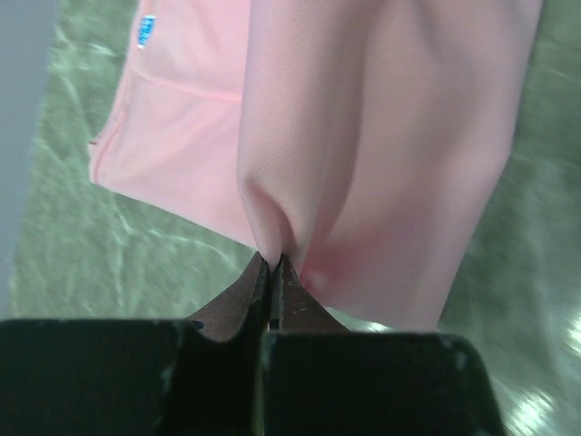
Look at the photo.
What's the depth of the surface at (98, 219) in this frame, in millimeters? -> 303 mm
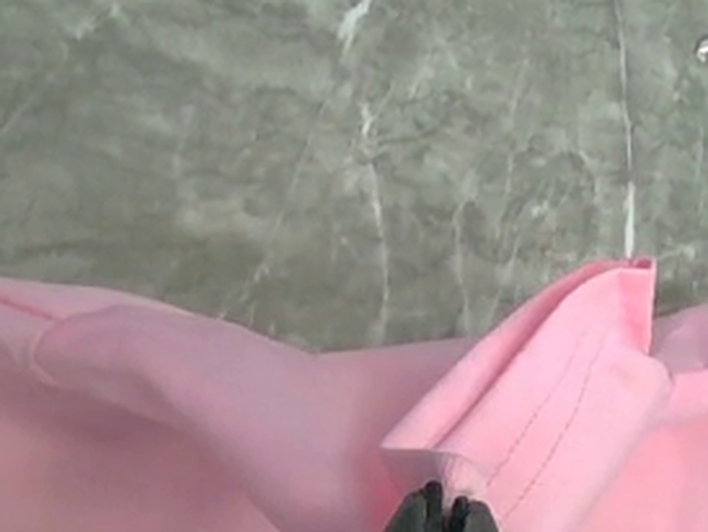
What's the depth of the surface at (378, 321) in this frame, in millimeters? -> 337 mm
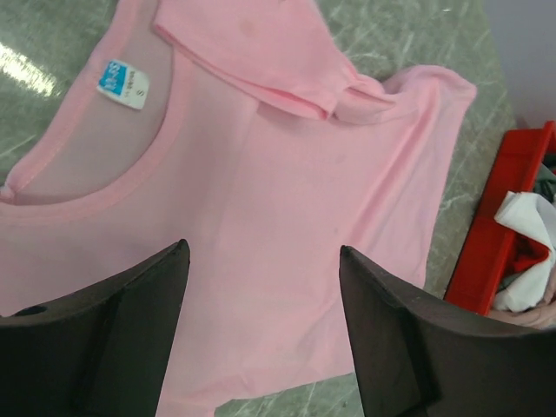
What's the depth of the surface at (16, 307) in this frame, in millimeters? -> 210 mm
